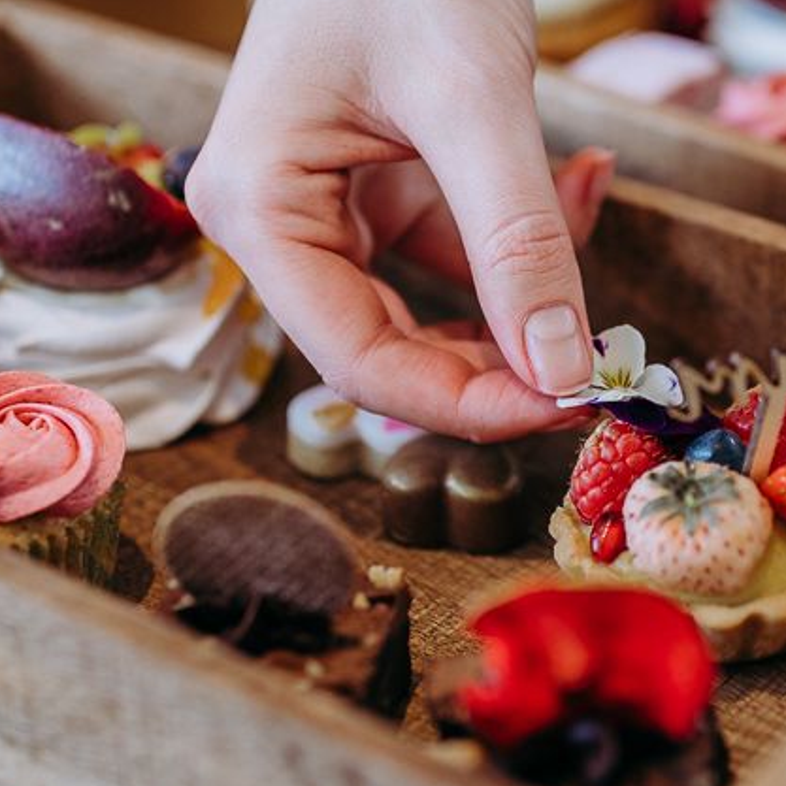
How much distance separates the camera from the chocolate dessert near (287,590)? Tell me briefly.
The depth of the chocolate dessert near (287,590) is 40.9 centimeters.
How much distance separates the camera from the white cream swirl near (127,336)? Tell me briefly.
The depth of the white cream swirl near (127,336) is 50.6 centimeters.
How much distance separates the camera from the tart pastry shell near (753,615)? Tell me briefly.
The depth of the tart pastry shell near (753,615) is 42.7 centimeters.
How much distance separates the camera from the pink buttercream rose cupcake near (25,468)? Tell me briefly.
The depth of the pink buttercream rose cupcake near (25,468) is 43.8 centimeters.
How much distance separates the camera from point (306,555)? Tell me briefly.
The depth of point (306,555) is 40.9 centimeters.
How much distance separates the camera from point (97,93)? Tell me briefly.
The depth of point (97,93) is 59.1 centimeters.
